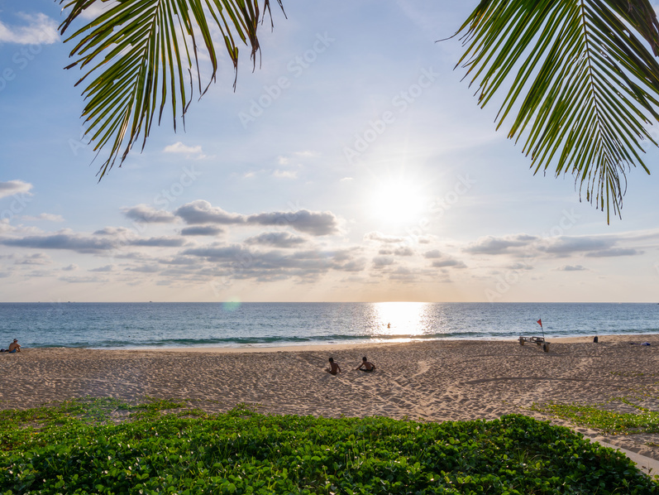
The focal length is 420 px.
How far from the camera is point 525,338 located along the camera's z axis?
25.8m

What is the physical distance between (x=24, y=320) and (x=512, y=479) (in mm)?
83282

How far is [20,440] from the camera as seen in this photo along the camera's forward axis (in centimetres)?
753

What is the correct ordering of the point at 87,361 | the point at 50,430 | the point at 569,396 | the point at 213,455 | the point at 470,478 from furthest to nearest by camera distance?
the point at 87,361 > the point at 569,396 > the point at 50,430 > the point at 213,455 > the point at 470,478

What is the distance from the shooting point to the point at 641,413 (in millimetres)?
9527

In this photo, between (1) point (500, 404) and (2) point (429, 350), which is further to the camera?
(2) point (429, 350)

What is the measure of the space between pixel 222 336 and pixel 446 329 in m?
31.4

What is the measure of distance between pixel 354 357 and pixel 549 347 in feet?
39.7

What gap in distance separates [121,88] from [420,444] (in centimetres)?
507

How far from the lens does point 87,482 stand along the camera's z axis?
164 inches

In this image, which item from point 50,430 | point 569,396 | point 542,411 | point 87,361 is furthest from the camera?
point 87,361

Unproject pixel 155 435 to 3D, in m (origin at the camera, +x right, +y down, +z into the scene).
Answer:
(-2.49, 2.70, 6.00)

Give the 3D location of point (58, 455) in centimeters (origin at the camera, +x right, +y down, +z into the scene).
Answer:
(-293, 226, 455)

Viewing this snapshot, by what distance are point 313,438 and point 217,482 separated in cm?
211

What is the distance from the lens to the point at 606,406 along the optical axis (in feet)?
34.7

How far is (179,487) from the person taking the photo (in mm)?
3799

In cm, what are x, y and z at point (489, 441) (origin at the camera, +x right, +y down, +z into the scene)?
(207, 251, 536)

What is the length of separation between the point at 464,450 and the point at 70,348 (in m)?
33.0

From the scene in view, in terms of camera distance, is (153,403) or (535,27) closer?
(535,27)

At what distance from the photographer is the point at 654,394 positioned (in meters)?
11.9

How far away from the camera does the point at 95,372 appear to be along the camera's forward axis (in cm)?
1663

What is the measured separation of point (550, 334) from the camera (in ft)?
153

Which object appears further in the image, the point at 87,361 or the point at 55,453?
the point at 87,361
